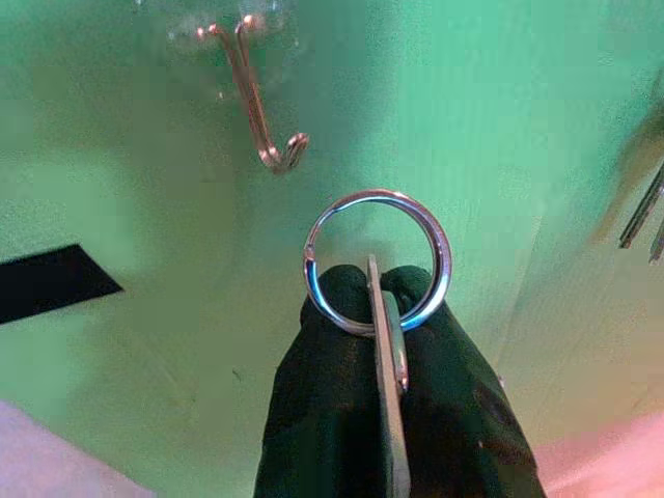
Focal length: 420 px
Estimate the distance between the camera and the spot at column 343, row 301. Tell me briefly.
It's 0.081m away.
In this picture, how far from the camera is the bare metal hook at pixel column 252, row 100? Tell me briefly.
0.079m or so.
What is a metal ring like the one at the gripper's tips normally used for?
It is normally used to keep keys together.
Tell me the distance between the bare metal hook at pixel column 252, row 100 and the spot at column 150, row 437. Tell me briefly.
0.134m or so.
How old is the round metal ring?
Can't tell from the photo.
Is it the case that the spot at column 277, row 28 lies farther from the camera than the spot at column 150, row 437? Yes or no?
no
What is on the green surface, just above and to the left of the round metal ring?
A bent wire hook.
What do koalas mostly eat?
Koalas mostly eat eucalyptus leaves.
